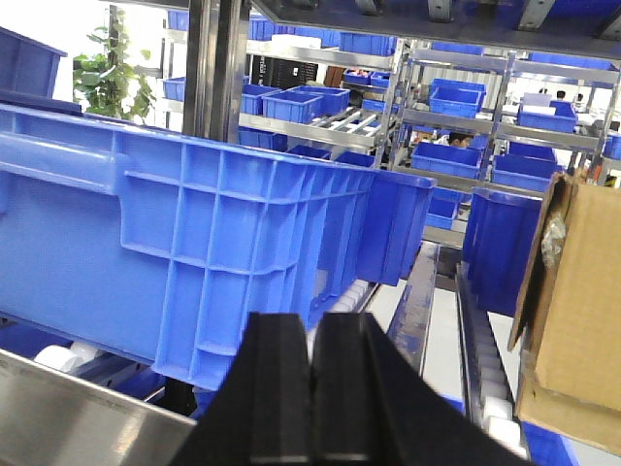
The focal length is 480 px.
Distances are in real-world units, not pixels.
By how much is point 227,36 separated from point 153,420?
89.2cm

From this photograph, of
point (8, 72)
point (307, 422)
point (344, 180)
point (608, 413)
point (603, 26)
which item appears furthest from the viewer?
point (8, 72)

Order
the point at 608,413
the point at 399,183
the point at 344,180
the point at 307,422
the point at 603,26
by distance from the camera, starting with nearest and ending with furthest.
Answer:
the point at 307,422 < the point at 608,413 < the point at 344,180 < the point at 399,183 < the point at 603,26

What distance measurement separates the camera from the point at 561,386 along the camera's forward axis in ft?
1.167

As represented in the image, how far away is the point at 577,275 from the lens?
13.76 inches

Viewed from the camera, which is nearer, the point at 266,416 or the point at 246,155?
the point at 266,416

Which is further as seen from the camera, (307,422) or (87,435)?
(87,435)

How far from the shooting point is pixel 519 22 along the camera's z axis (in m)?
0.939

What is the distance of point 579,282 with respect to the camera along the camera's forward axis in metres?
0.349

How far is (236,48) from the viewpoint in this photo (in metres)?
1.016

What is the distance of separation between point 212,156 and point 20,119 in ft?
0.476

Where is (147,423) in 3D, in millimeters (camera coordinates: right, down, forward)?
(-86, 109, 258)

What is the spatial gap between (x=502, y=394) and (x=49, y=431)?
355 mm

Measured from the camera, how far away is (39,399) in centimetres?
27.8

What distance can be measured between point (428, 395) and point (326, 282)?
0.449m

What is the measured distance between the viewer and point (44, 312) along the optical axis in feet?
1.187

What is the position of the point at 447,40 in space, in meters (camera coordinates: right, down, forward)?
(0.284, -0.371, 1.000)

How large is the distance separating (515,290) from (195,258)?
1.712 ft

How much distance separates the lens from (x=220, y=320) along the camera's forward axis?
0.321 m

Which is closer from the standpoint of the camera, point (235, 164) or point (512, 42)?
point (235, 164)

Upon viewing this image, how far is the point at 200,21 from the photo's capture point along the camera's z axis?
38.70 inches

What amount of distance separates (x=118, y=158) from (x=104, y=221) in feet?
0.160

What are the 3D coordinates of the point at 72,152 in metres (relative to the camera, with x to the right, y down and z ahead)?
(-0.155, -0.044, 0.316)
